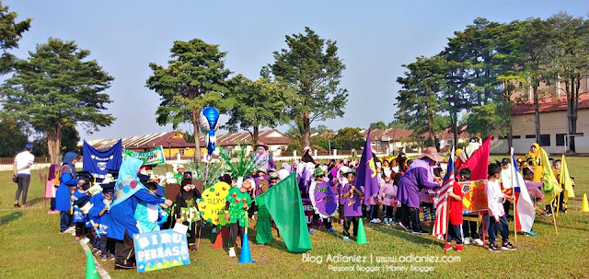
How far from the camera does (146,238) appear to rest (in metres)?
7.32

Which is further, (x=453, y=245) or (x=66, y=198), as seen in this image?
(x=66, y=198)

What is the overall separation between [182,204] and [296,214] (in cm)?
238

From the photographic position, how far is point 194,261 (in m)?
8.11

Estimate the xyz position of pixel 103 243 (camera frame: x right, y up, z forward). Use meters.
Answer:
(-3.67, -2.00, 8.34)

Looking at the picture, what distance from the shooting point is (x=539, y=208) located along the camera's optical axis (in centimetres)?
1078

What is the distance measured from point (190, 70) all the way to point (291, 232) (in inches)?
1517

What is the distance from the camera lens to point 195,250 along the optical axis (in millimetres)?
8930

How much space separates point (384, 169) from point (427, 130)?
38.6 metres

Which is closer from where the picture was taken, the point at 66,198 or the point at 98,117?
the point at 66,198

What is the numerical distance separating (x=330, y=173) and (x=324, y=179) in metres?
3.31

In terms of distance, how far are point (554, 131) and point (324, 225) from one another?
49.5 m

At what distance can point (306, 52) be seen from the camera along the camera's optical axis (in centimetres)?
5222

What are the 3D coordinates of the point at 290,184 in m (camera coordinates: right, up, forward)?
(-0.08, -0.90, 8.66)

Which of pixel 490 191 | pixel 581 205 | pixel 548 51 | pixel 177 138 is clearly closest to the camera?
pixel 490 191

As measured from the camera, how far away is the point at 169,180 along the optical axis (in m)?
11.2

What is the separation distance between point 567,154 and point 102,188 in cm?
4855

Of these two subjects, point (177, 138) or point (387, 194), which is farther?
point (177, 138)

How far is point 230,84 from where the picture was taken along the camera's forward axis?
1852 inches

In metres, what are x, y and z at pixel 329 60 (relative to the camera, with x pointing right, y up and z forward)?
(4.39, 9.81, 53.78)

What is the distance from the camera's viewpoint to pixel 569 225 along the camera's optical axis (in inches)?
401

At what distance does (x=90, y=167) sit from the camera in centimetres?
1288

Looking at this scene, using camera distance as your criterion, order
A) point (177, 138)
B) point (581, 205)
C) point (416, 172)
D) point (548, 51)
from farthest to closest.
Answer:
point (177, 138)
point (548, 51)
point (581, 205)
point (416, 172)
